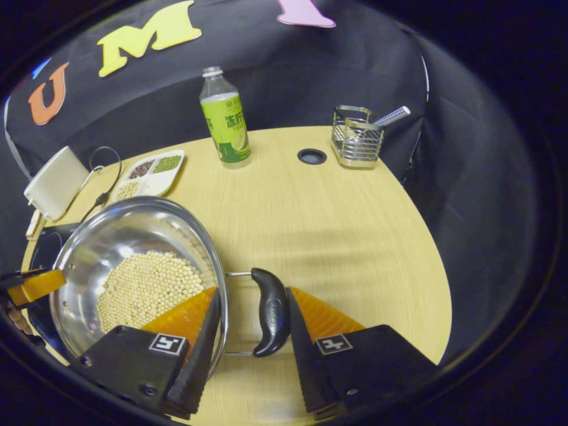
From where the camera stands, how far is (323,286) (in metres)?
0.195

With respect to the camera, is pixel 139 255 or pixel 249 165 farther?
pixel 249 165

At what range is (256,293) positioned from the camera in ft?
0.623

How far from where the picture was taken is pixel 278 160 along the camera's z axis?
354mm

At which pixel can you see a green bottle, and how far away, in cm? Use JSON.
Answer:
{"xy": [226, 121], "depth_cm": 25.8}

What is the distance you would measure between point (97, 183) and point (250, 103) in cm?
54.9

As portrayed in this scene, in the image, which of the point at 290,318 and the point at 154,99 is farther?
the point at 154,99

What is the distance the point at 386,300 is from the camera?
0.176m

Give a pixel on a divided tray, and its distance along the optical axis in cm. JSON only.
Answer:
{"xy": [148, 173], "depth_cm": 32.8}

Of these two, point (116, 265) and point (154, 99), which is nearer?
point (116, 265)

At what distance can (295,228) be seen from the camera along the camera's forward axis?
0.249 meters

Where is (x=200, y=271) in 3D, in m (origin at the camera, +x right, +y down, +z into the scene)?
(-0.088, 0.072, 0.183)

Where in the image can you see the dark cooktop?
(48, 245)

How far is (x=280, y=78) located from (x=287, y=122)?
6.88 inches

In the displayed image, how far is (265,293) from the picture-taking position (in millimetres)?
125

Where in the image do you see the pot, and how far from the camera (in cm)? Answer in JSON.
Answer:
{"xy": [136, 272], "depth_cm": 17.9}

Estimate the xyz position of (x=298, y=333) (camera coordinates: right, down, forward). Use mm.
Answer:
(11, 74, 85)

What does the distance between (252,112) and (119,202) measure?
50.0 cm

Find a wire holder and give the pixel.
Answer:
(357,139)

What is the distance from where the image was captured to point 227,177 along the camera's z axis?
32.6 centimetres

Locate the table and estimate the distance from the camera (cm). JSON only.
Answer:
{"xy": [343, 236], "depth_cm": 23.8}

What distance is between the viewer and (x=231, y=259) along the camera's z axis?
22.0 centimetres

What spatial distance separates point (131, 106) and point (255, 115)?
0.426 meters
